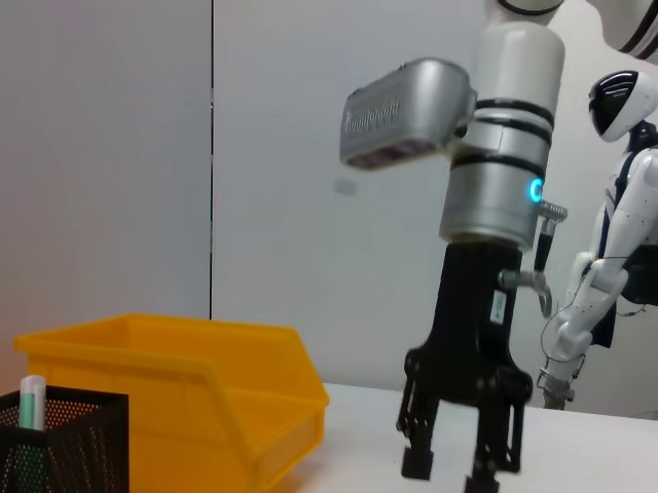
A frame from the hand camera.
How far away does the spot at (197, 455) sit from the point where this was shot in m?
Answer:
~0.448 m
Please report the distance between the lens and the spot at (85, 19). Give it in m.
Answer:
~0.643 m
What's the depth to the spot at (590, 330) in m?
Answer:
~1.856 m
